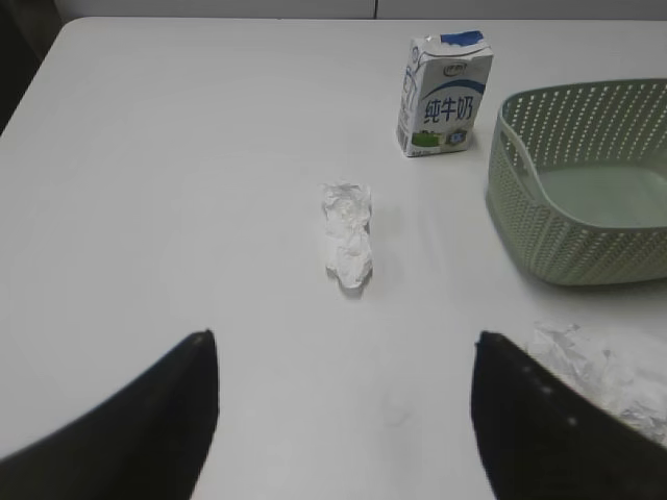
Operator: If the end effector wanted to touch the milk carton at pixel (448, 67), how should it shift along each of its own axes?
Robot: right: 9.1 centimetres, up: 4.8 centimetres, forward: 35.0 centimetres
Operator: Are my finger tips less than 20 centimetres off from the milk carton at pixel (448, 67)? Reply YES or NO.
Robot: NO
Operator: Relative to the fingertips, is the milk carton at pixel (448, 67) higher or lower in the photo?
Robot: higher
